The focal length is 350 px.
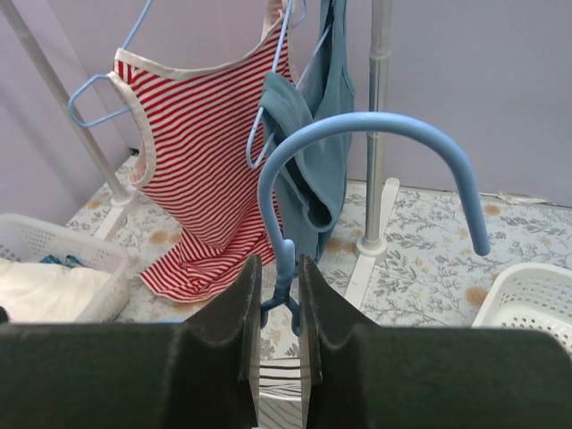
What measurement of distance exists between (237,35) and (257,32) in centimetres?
4.2

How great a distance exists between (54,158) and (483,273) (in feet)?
3.010

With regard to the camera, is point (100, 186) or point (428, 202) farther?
point (100, 186)

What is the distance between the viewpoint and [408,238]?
0.666m

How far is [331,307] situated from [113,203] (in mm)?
808

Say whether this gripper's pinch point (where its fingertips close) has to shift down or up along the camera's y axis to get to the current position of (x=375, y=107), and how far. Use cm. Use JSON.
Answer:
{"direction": "up", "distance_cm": 15.7}

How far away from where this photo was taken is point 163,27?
693mm

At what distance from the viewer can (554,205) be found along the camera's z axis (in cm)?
69.8

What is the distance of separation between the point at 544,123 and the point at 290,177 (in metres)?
0.493

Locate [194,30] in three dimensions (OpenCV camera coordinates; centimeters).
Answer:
(-17.9, -36.5, 67.8)

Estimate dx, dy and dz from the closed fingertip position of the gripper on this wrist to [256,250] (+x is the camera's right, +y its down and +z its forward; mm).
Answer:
(-58, 44, 538)

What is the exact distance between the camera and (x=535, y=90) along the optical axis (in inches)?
22.45

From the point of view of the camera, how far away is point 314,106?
1.582ft

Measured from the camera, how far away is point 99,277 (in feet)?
2.013

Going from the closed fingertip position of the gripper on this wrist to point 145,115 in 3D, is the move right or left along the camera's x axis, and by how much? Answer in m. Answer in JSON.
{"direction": "left", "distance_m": 0.166}

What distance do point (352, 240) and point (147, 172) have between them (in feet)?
1.289

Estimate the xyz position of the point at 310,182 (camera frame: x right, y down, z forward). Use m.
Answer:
(0.029, -0.043, 0.424)

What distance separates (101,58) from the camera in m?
0.790

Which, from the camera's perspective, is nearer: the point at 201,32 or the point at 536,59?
the point at 536,59

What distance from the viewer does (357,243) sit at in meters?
0.640

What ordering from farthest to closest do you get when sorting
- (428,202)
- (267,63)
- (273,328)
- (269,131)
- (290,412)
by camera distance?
(428,202)
(273,328)
(267,63)
(290,412)
(269,131)

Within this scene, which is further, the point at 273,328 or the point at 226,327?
the point at 273,328

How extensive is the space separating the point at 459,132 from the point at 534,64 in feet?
0.503

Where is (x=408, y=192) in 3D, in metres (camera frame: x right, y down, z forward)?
(0.262, -0.055, 0.751)

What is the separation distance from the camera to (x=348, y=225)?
27.76 inches

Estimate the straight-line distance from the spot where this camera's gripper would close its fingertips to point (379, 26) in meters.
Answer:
0.331

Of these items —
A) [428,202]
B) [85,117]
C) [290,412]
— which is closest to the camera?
[290,412]
